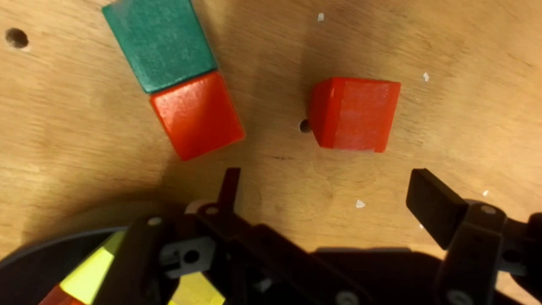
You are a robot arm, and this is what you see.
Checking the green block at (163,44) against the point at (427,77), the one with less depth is the green block at (163,44).
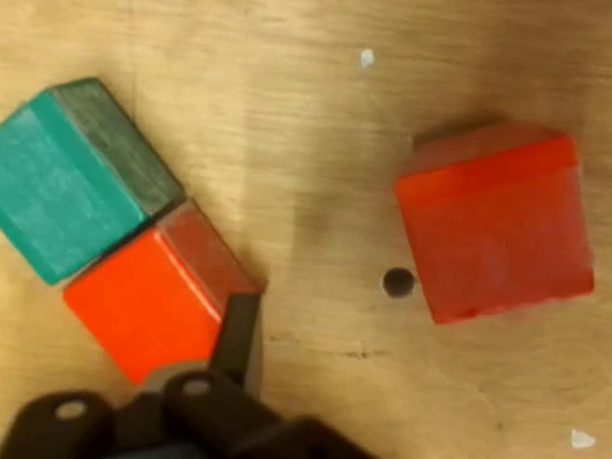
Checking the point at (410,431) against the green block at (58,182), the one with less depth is the green block at (58,182).
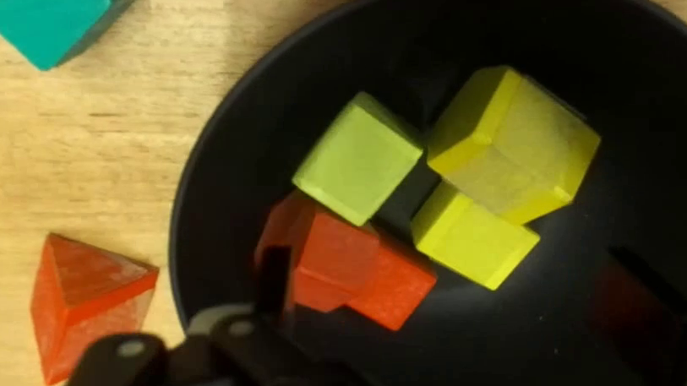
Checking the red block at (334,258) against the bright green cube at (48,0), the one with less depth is the bright green cube.
